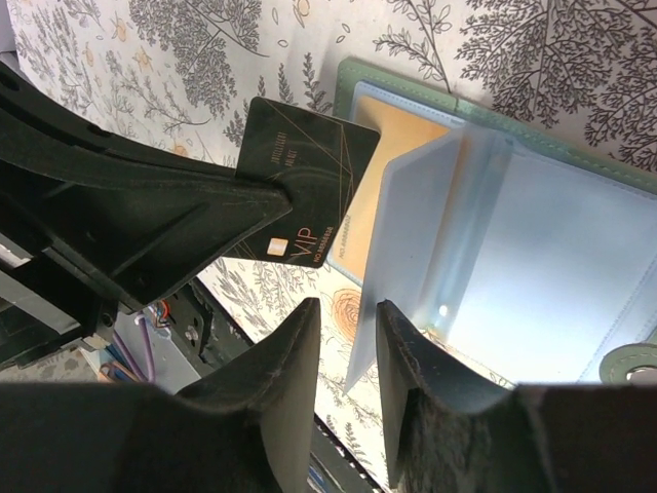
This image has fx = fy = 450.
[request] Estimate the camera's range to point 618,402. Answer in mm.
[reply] 31
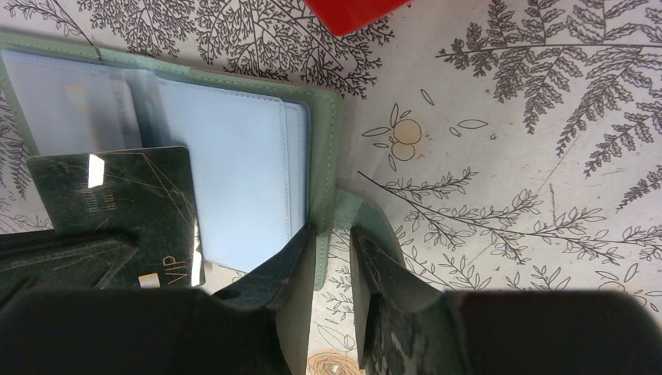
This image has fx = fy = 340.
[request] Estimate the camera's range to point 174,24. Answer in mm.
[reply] 123
